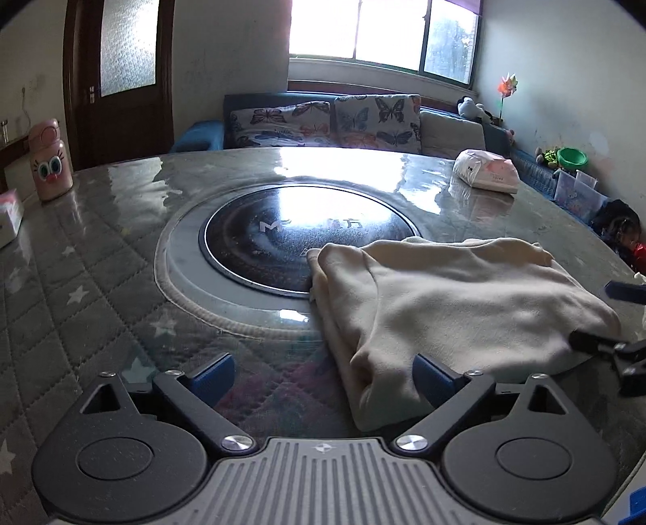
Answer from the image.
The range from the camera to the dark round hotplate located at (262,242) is 29.2 cm.
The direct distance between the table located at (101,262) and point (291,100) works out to 181.4 cm.
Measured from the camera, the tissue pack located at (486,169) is 48.3 cm away.
